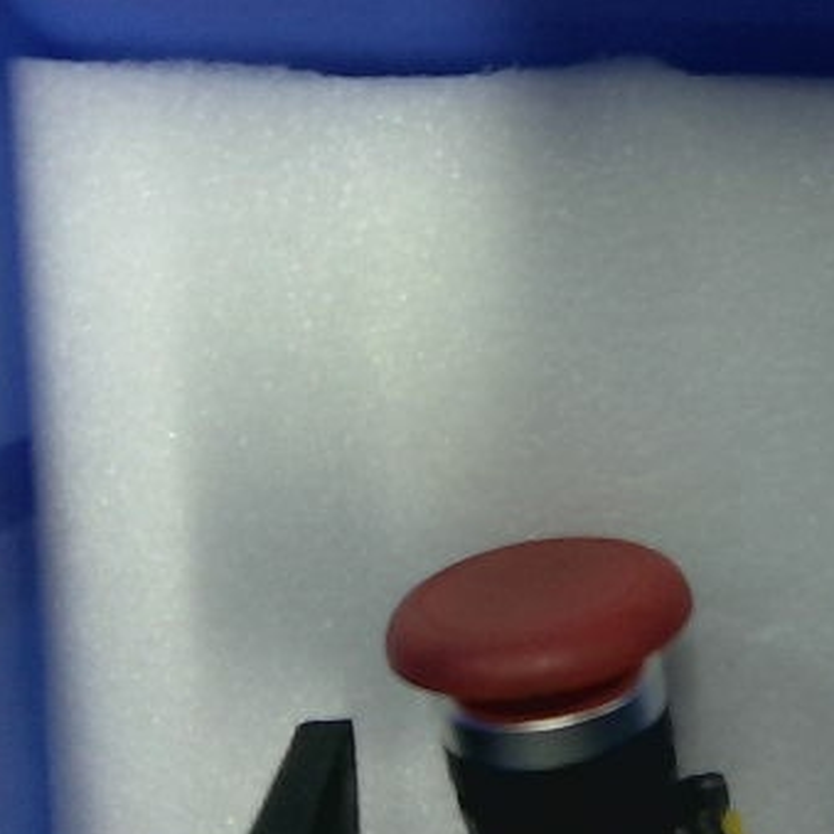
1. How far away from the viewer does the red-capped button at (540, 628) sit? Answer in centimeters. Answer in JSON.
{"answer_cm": 13.2}
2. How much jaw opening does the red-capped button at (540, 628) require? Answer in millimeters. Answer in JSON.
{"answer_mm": 37}
